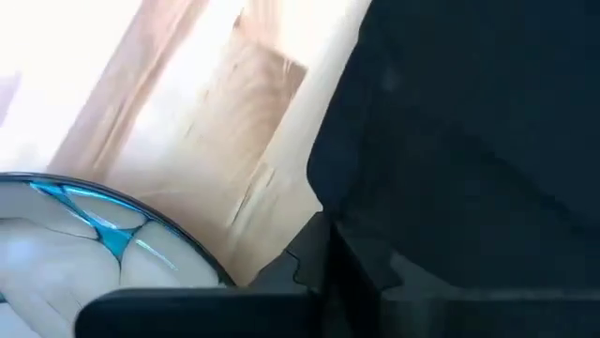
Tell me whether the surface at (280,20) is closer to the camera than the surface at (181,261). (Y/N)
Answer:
N.
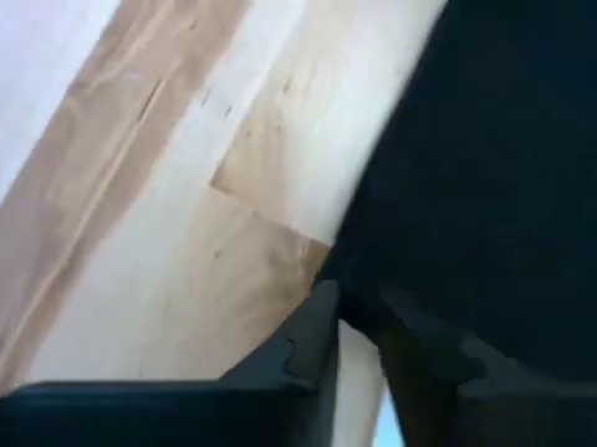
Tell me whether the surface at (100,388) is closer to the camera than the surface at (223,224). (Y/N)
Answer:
Y.
